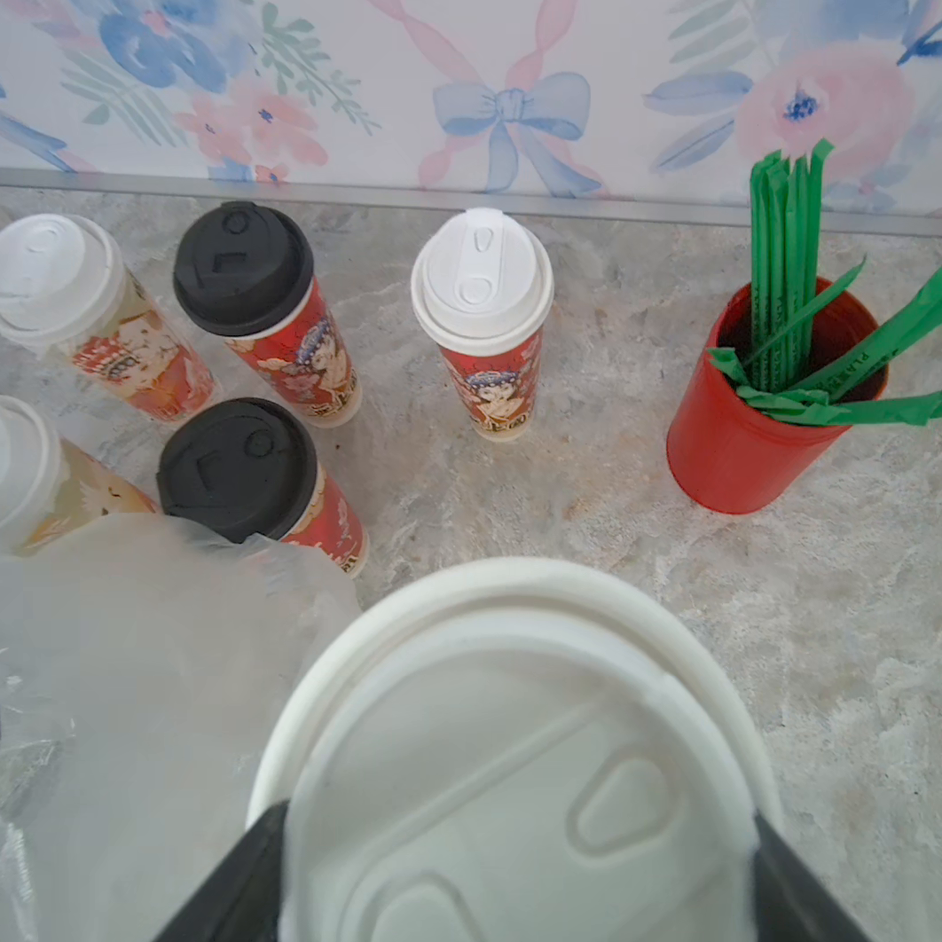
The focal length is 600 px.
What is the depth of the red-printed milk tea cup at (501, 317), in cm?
37.0
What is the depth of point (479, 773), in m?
0.089
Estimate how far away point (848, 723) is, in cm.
44.7
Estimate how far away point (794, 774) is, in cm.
43.8
